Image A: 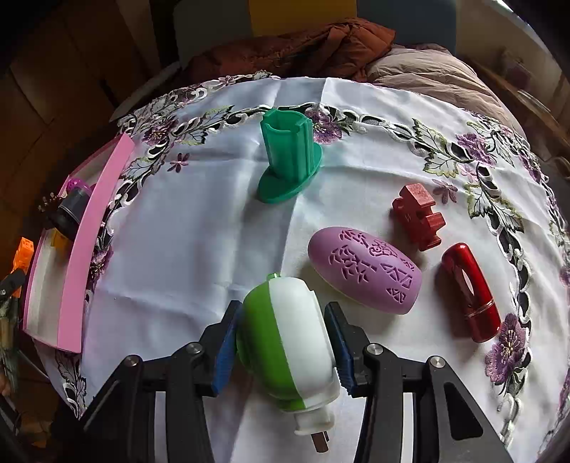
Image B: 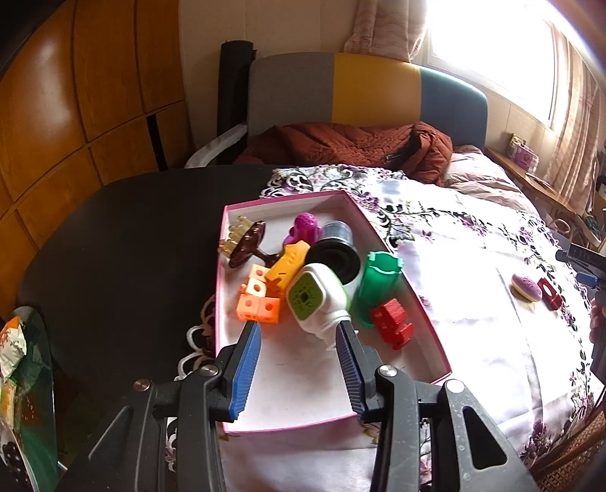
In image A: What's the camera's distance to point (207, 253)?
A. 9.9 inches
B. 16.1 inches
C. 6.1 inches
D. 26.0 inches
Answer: C. 6.1 inches
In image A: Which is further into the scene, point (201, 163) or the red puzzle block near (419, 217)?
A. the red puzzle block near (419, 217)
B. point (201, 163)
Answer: B. point (201, 163)
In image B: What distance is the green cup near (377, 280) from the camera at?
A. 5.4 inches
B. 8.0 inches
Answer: B. 8.0 inches
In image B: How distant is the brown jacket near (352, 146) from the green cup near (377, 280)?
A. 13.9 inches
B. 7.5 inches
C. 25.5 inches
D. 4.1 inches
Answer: C. 25.5 inches
